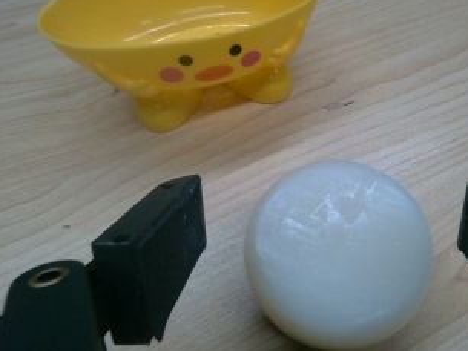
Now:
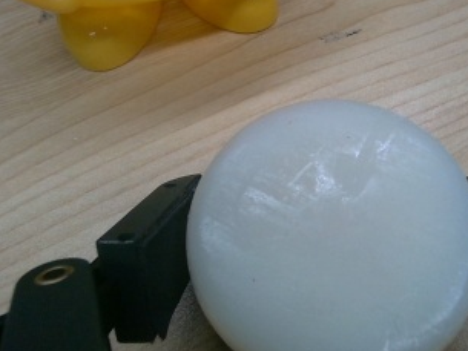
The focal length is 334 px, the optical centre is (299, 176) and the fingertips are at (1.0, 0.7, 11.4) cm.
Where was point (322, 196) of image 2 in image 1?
[331, 223]
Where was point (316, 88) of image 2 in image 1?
[322, 145]
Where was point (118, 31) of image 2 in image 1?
[176, 103]
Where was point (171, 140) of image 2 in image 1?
[216, 184]
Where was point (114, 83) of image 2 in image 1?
[171, 141]
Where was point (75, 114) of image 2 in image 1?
[144, 164]
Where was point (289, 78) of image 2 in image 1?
[301, 138]
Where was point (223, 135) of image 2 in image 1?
[254, 181]
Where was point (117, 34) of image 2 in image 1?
[175, 106]
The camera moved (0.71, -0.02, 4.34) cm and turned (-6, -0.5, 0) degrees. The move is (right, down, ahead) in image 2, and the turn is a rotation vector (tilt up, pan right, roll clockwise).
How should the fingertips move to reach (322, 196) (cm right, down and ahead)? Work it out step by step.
In image 1: (331, 223)
Lens distortion: small
Without the rotation = (331, 223) rotated by (6, 0.5, 0) degrees = (334, 188)
Parallax in x = 334 - 322 = 12 px
Pixels from centre = 334 - 299 = 35 px
Depth = (focal length * move right - pixels from centre * move ahead) / parallax = (334 * 0.71 - 35 * 4.34) / 12 = (237.14 - 151.9) / 12 = 85.24 / 12 = 7.1 cm
Right of the camera = (x - centre x) * depth / focal length = (322 - 299) * 7.1 / 334 = 0.5 cm
Down from the camera = (y - centre y) * depth / focal length = (196 - 176) * 7.1 / 334 = 0.4 cm
From the fingertips = (right, down, depth) - fingertips = (0.5, 0.4, 7.1) - (1.0, 0.7, 11.4) = (-0.5, -0.3, -4.3) cm
Is that point where the fingertips would close? maybe
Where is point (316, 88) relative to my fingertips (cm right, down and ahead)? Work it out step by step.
In image 1: (322, 145)
Lens distortion: small
Without the rotation = (322, 145) rotated by (6, 0.5, 0) degrees = (325, 109)
Parallax in y = 109 - 88 = 21 px
Pixels from centre = 109 - 176 = -67 px
Depth = (focal length * move down - pixels from centre * move ahead) / parallax = (334 * (-0.02) - (-67) * 4.34) / 21 = (-6.68 - (-290.78)) / 21 = 284.1 / 21 = 13.5 cm
Right of the camera = (x - centre x) * depth / focal length = (316 - 299) * 13.5 / 334 = 0.7 cm
Down from the camera = (y - centre y) * depth / focal length = (88 - 176) * 13.5 / 334 = -3.6 cm
From the fingertips = (right, down, depth) - fingertips = (0.7, -3.6, 13.5) - (1.0, 0.7, 11.4) = (-0.3, -4.3, 2.1) cm
Is that point where the fingertips would close? no
